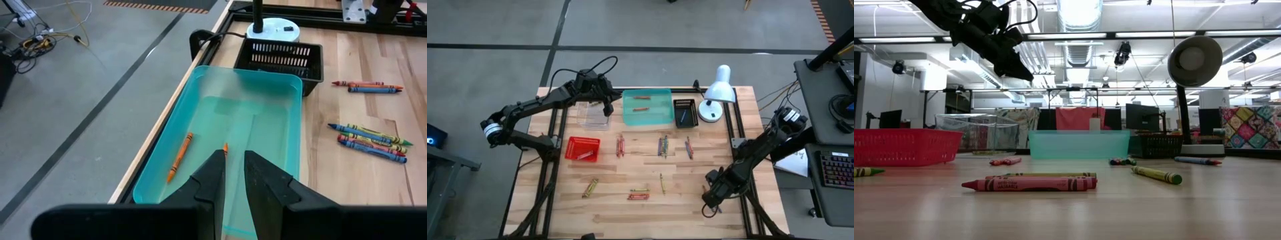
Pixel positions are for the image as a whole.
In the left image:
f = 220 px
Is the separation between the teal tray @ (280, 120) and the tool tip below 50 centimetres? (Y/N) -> Y.
